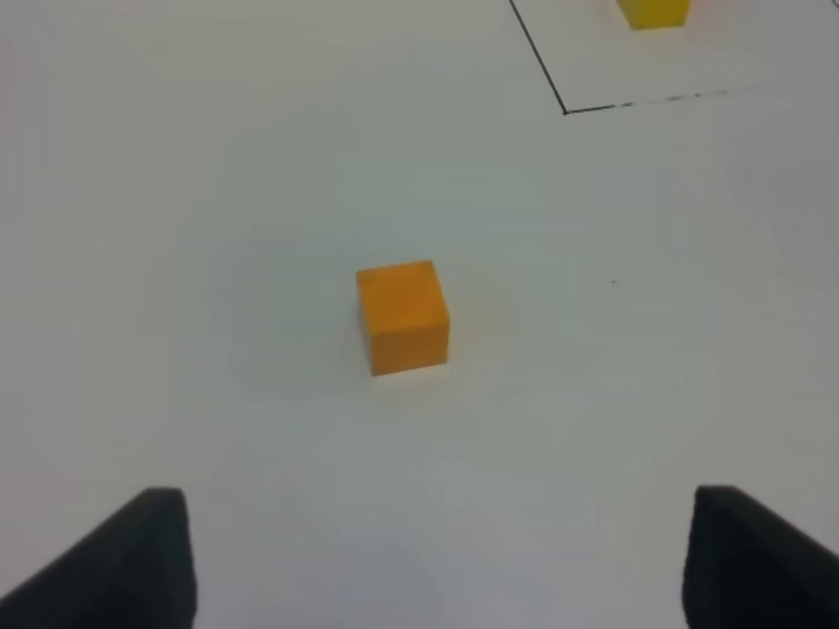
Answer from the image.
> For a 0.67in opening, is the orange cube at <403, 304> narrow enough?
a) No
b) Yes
a)
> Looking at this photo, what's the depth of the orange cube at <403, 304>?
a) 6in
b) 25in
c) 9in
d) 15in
d)
